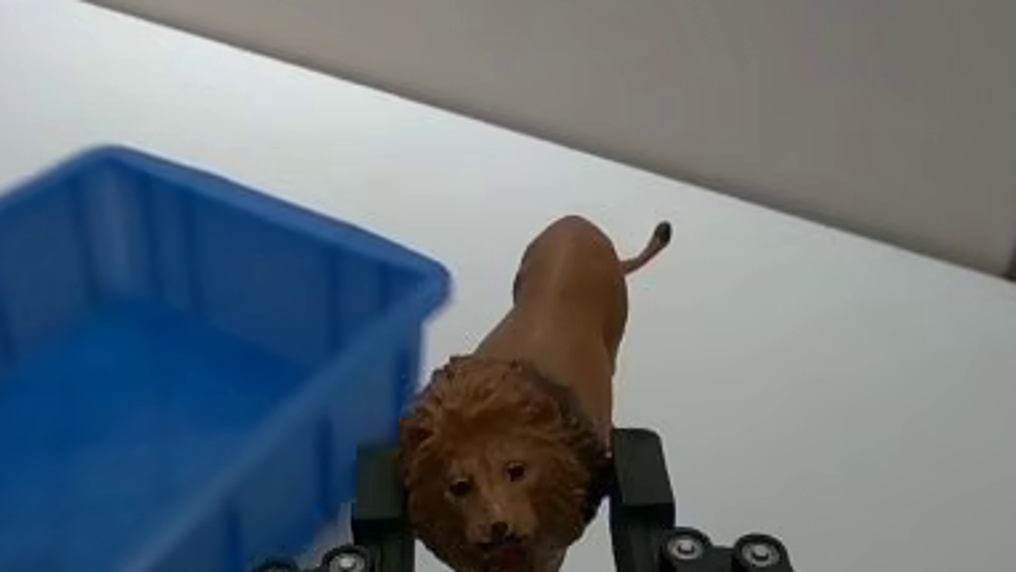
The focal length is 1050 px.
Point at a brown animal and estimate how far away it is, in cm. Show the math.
Pixel: (511, 429)
Opposite edges: (427, 391), (610, 437)
Size in pixels = sqrt((610 - 427)**2 + (437 - 391)**2) = 189 px
Physical size ~ 2.9 cm
Distance = focal length * physical size / size in pixels = 1050 * 2.9 / 189 = 16.1 cm
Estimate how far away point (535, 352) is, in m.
0.165
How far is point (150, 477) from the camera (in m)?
0.378
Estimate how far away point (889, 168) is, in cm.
51.7
